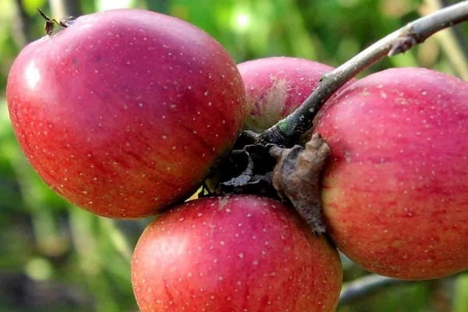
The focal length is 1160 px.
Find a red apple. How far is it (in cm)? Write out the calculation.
Pixel: (125, 110)
Edges: (11, 115), (242, 103)
Span in pixels = √((242 − 11)² + (115 − 103)²) = 231 px
True span ≈ 6.8 cm
Depth = focal length × true span / span in pixels = 1160 × 6.8 / 231 = 34.1 cm
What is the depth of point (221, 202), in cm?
35.0
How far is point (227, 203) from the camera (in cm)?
34.9
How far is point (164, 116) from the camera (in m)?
0.34
